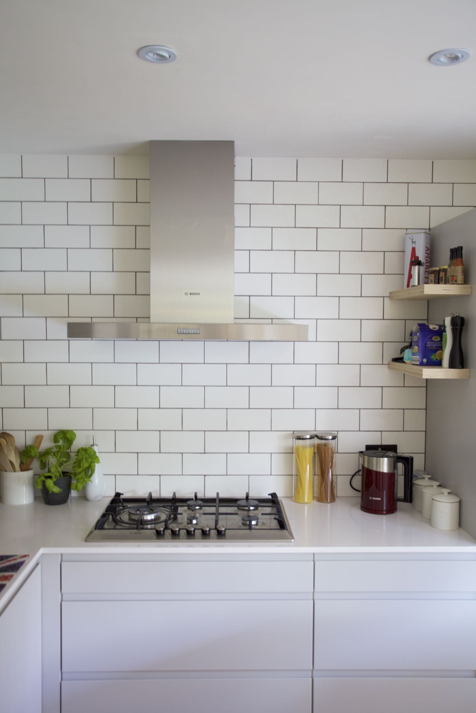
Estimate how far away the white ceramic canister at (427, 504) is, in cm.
223.4
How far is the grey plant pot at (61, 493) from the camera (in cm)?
237.9
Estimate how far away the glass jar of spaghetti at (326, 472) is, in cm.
241.6
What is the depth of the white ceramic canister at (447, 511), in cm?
210.7
